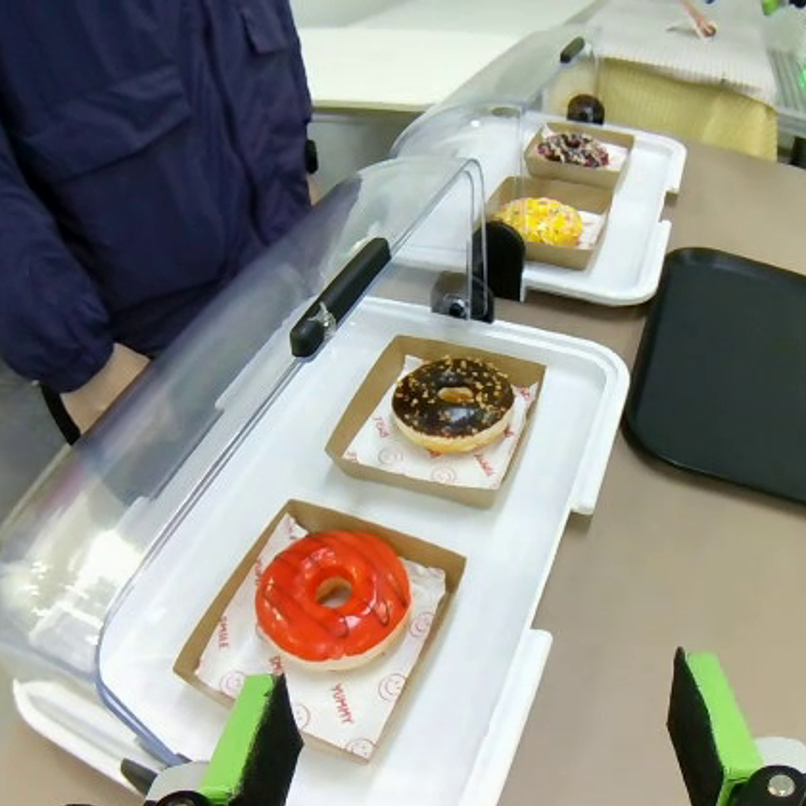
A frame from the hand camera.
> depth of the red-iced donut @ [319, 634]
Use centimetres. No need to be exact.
About 40 cm.
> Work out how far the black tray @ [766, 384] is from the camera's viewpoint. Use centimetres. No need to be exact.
About 58 cm.
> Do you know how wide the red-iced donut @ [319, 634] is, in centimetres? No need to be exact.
About 9 cm.
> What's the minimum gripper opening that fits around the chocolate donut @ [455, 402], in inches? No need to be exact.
About 4 in.
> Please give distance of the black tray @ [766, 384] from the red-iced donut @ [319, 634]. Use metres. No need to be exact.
About 0.45 m.
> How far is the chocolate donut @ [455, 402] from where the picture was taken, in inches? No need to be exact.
About 21 in.
